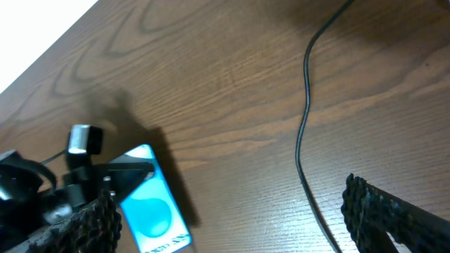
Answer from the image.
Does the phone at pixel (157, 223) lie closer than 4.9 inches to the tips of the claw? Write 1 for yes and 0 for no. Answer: 0
